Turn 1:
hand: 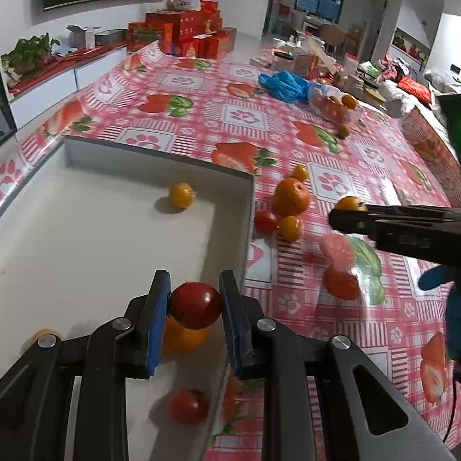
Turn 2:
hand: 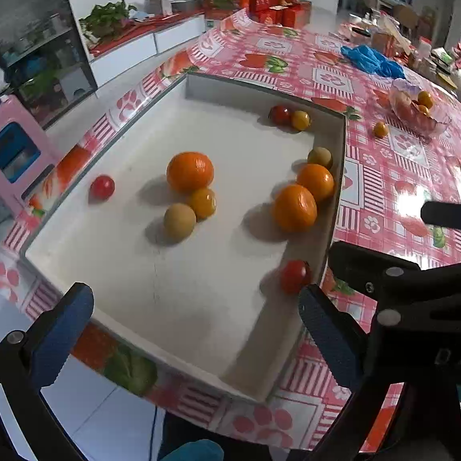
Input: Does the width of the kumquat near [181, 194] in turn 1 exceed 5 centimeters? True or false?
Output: false
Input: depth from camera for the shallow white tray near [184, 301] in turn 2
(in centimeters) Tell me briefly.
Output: Around 17.4 centimeters.
